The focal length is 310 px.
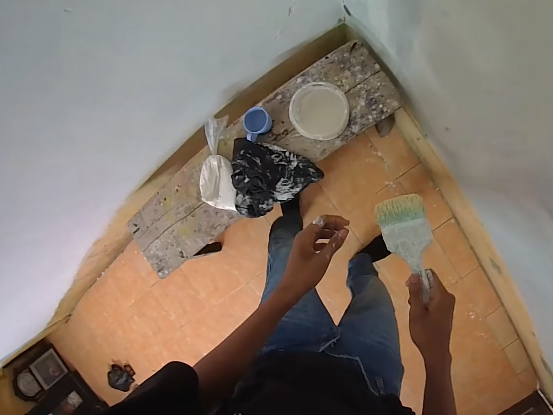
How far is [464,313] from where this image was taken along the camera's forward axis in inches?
49.16

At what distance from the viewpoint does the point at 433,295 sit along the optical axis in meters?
0.37

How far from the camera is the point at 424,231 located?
1.212ft

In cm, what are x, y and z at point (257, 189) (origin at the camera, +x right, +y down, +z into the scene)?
(-5.6, -5.3, 90.0)

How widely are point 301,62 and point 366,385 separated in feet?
3.04

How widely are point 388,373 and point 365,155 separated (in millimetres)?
959

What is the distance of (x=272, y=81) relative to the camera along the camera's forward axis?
3.165 ft

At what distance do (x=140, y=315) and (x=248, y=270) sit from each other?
2.956 feet

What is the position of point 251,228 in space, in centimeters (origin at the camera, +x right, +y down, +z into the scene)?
(-12.3, 10.3, 148.1)

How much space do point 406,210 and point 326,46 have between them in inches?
30.04

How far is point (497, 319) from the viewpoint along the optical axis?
3.905 ft

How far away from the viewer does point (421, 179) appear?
3.899ft

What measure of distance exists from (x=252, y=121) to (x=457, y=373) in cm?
164.2

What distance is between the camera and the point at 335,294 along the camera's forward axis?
1453mm

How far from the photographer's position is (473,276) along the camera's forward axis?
1.20m

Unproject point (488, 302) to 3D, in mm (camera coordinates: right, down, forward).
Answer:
(1019, 485, 1188)

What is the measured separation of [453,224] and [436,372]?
105.1 cm

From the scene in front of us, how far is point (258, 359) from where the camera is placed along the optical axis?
1.754 feet
